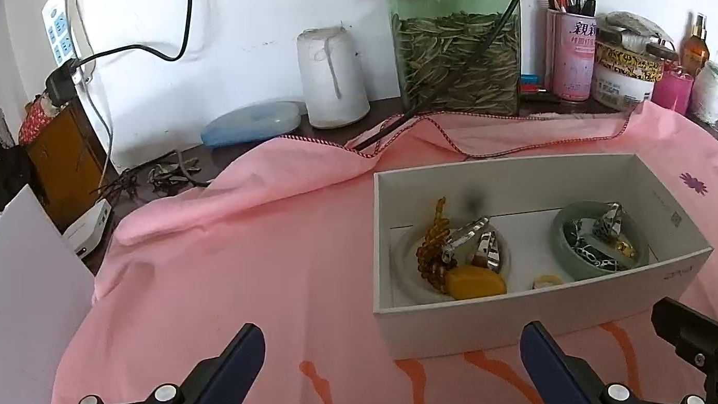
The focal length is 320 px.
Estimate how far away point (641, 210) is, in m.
0.171
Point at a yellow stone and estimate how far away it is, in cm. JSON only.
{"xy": [465, 282], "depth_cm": 15.5}
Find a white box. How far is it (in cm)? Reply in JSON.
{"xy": [522, 193], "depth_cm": 19.4}
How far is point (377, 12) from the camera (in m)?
0.311
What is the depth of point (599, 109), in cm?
32.6
